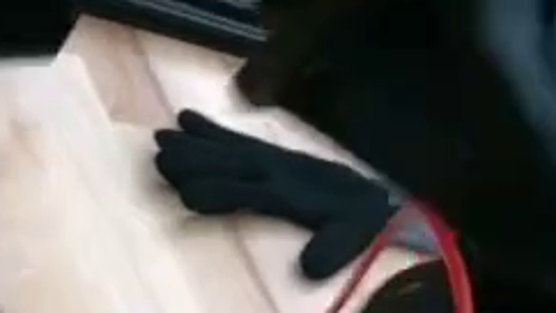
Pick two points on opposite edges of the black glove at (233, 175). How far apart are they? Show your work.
Physical span ≈ 14.5 cm
Edges: (155, 136), (369, 243)
Apparent span = √((369 − 155)² + (243 − 136)²) = 239 px
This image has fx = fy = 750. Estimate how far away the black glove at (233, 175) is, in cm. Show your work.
Distance from the camera = focal length × physical span / apparent span = 750 × 14.5 / 239 = 45.5 cm
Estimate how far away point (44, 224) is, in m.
0.339
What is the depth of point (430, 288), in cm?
13.0
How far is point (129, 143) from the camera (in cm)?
42.5
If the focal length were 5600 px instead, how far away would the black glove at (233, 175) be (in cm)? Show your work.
Distance from the camera = focal length × physical span / apparent span = 5600 × 14.5 / 239 = 339.7 cm
